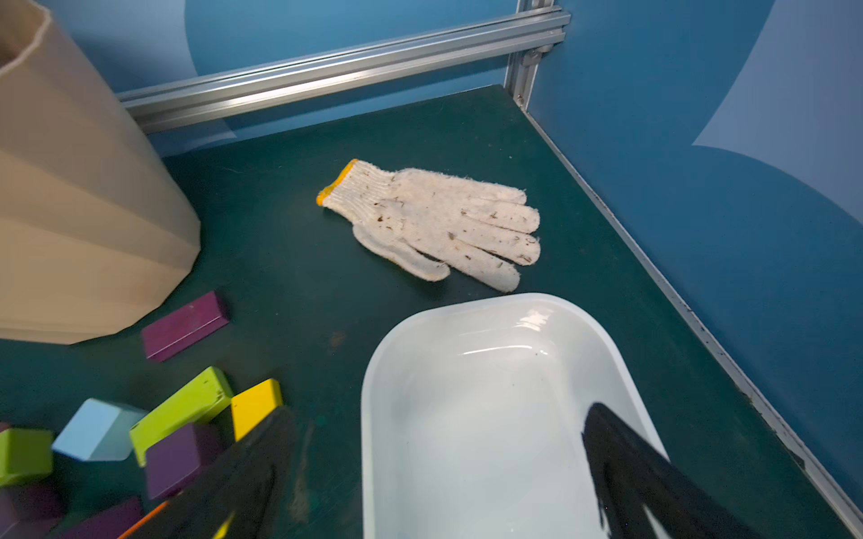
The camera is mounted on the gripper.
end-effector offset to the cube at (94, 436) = 9.1 inches left, 4.2 inches down, 2.7 inches forward
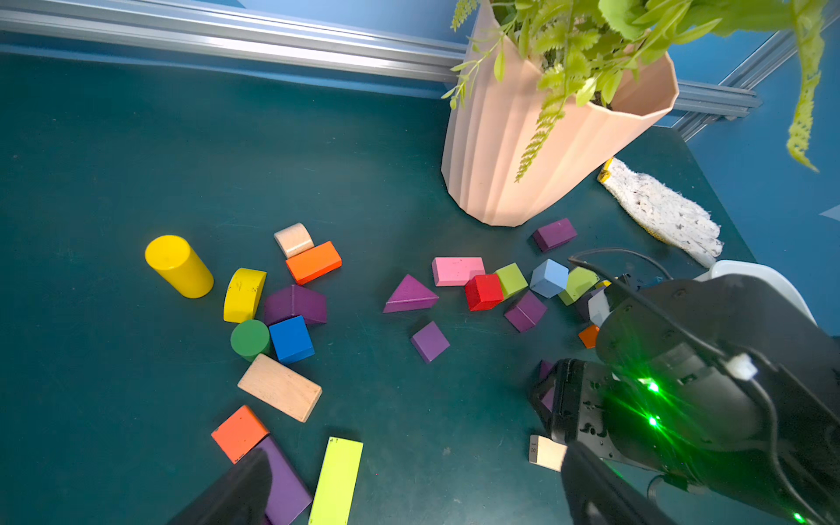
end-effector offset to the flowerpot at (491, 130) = 2.9 inches right, 3.3 inches up, 9.6 inches forward
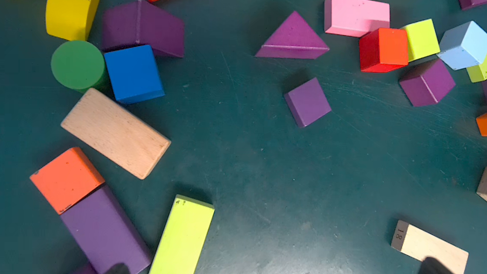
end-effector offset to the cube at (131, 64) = 3.7 inches left, 1.0 inches up, 4.6 inches forward
